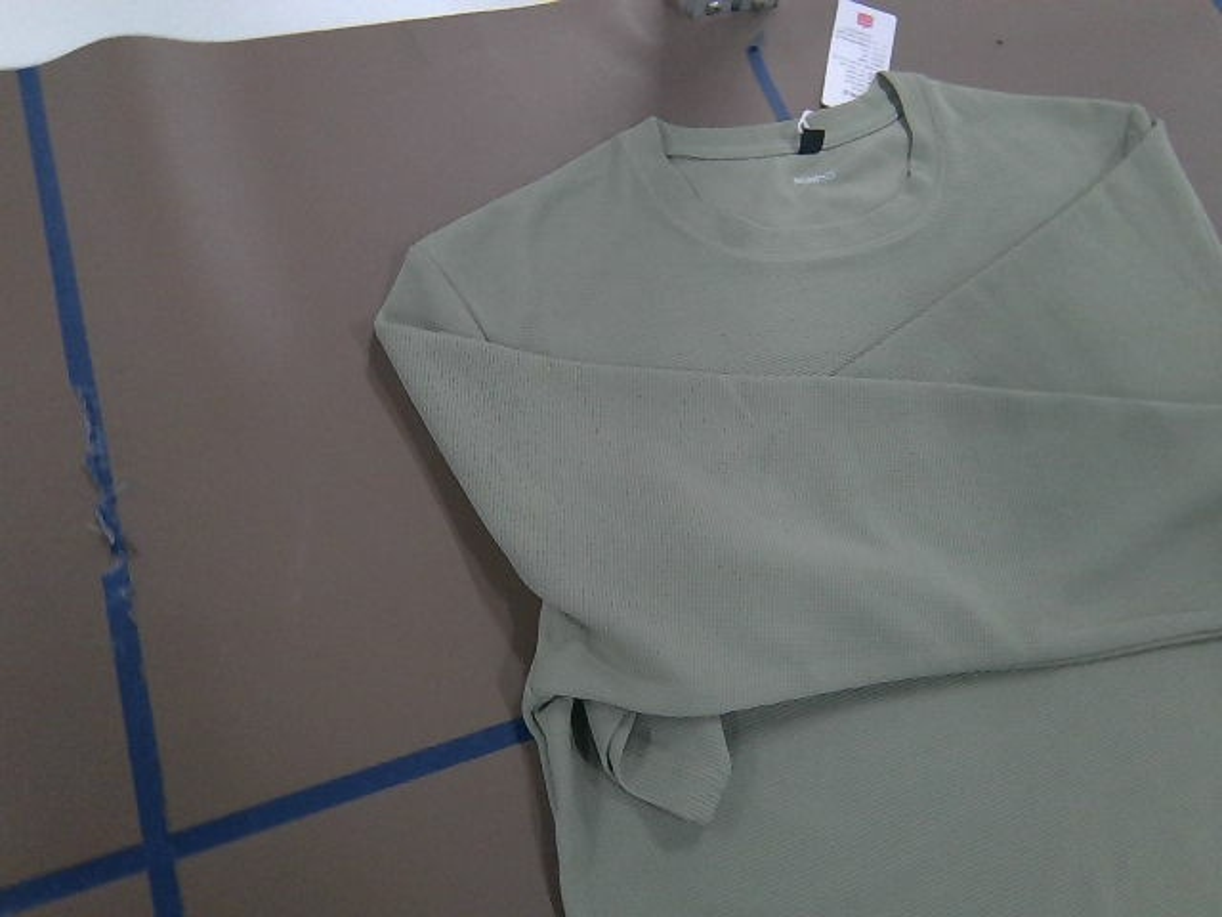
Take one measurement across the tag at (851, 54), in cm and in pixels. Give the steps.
Actual span ≈ 3.9 cm
Edge pixels: (831, 51), (889, 61)
Span in pixels = √((889 - 831)² + (61 - 51)²) = 59 px
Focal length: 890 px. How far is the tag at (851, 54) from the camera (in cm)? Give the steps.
Depth = focal length · actual span / span in pixels = 890 · 3.9 / 59 = 58.8 cm
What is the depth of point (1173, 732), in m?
0.413
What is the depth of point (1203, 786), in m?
0.404
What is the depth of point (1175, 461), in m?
0.476
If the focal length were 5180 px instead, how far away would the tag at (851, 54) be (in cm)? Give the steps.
Depth = focal length · actual span / span in pixels = 5180 · 3.9 / 59 = 342.4 cm
